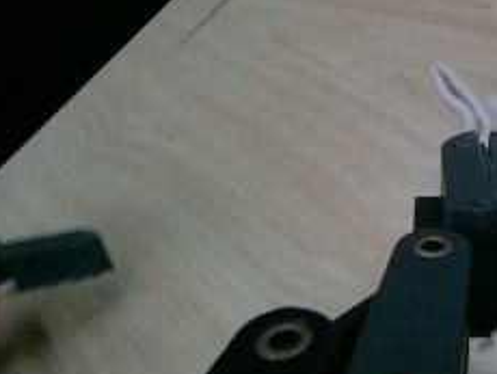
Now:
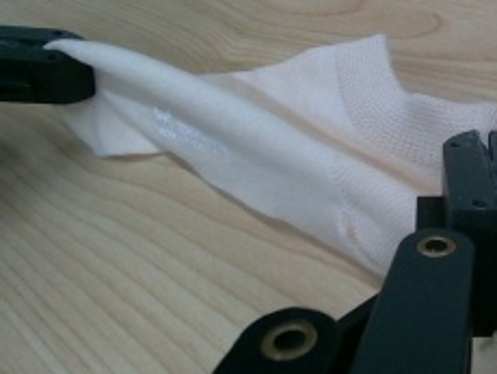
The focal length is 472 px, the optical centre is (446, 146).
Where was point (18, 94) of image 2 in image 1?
moved
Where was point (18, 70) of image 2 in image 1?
moved
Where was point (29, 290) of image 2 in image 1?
out of view
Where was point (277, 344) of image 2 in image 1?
on the gripper
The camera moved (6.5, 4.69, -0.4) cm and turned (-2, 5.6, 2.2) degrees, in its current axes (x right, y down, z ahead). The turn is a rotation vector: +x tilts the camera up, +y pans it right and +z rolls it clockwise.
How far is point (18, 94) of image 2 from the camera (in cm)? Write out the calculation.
Match in image 1: it moved, so can't triangulate
Depth by eye ≈ 18.2 cm
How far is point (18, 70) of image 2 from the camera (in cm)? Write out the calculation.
Match in image 1: it moved, so can't triangulate
Depth by eye ≈ 17.7 cm
